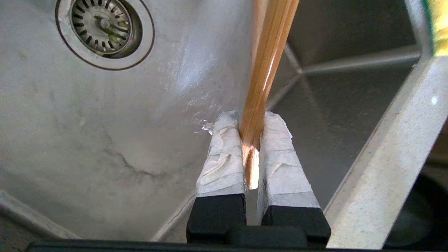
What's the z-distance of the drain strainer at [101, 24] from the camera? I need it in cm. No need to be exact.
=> roughly 33 cm
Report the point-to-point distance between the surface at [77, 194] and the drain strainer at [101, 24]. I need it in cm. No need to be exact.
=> roughly 25 cm
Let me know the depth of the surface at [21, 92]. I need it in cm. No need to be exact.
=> roughly 29 cm
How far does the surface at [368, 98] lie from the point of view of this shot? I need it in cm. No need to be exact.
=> roughly 32 cm
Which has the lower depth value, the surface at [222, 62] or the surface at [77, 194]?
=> the surface at [77, 194]
